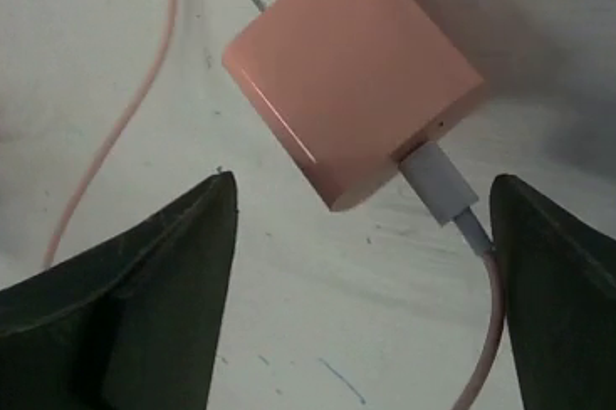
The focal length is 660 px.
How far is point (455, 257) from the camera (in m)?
0.19
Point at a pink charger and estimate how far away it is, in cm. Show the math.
Position in the image: (349, 74)
Edge pixels: (273, 131), (421, 10)
Apparent span = sqrt((421 - 273)^2 + (131 - 10)^2) = 191 px
Physical span ≈ 3.9 cm
Depth = focal length * physical span / apparent span = 660 * 3.9 / 191 = 13.5 cm
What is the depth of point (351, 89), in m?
0.13
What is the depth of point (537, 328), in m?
0.12
